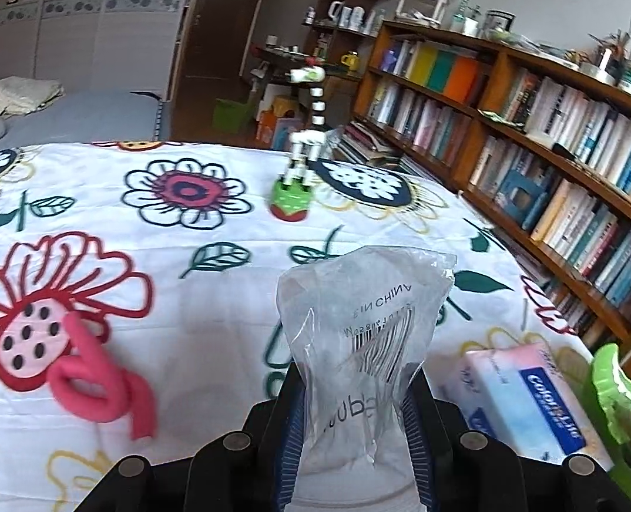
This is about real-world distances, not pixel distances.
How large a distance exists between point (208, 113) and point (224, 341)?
10.533 ft

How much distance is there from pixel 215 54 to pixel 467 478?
541.8cm

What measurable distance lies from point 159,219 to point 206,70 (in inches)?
192.99

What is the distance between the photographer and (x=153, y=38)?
8.664 feet

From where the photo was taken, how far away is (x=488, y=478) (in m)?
0.06

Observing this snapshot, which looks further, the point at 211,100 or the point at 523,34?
the point at 211,100

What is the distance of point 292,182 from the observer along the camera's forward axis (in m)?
0.38

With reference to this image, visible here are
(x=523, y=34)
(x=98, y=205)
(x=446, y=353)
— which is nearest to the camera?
(x=446, y=353)

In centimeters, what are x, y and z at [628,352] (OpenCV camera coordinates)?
(75.5, 22.7, 61.4)

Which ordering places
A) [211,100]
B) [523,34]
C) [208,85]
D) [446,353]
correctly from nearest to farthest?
1. [446,353]
2. [523,34]
3. [211,100]
4. [208,85]

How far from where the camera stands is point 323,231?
38.2cm

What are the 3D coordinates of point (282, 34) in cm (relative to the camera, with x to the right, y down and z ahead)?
(-40.9, -235.0, 332.6)

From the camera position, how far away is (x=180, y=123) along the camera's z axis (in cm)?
269.8

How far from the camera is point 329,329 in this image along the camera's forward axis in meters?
0.12

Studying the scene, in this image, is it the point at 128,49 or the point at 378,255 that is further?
the point at 128,49

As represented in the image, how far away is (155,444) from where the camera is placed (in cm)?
17.0

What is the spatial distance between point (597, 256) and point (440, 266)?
37.83 inches

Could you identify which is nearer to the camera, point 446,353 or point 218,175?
point 446,353

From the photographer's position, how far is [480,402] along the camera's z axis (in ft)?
0.67

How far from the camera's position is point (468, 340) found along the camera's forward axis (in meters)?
0.30

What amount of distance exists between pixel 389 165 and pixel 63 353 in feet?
4.79

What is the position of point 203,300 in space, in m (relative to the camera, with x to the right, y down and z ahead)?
(-0.085, 0.033, 0.265)

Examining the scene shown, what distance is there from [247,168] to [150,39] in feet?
10.56
